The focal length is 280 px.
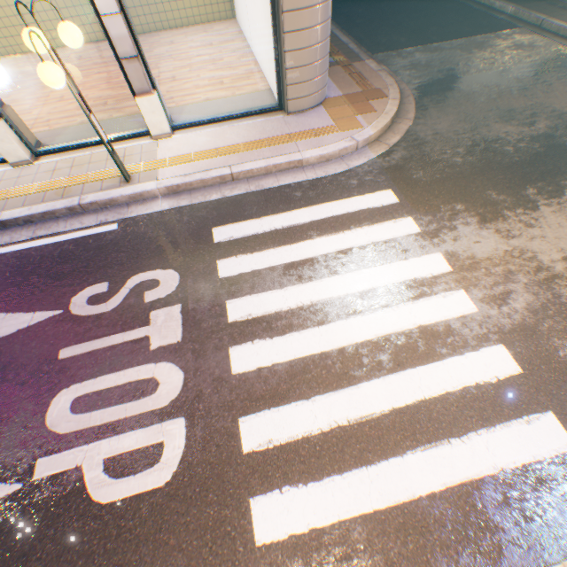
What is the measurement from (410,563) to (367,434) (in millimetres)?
985

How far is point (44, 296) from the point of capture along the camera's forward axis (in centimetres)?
421

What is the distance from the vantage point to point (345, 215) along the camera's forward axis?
4.72 meters

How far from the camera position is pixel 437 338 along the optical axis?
344cm

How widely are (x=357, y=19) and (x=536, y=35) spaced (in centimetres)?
563

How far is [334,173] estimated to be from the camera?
211 inches

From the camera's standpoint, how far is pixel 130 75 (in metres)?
5.14

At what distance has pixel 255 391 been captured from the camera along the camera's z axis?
128 inches

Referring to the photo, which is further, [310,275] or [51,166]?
[51,166]

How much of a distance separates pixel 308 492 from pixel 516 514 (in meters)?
1.82

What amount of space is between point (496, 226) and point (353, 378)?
3.36m

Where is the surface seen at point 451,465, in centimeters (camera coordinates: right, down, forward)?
(162, 175, 273)

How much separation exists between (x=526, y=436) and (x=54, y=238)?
7.09 metres

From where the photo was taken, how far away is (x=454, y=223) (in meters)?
4.46

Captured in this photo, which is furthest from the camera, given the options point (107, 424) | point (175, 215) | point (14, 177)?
point (14, 177)

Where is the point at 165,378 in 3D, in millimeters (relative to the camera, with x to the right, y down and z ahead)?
(-1418, 1142, 3398)

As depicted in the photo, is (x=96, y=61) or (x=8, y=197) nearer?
(x=8, y=197)

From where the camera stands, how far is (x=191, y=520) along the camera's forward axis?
264 cm

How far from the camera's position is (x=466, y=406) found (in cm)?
301

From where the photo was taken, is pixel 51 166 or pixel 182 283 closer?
pixel 182 283

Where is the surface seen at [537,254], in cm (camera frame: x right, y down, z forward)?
(360, -41, 402)

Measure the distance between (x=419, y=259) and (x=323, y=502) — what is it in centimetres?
324

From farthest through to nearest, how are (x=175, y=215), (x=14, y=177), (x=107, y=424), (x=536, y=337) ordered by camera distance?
(x=14, y=177)
(x=175, y=215)
(x=536, y=337)
(x=107, y=424)
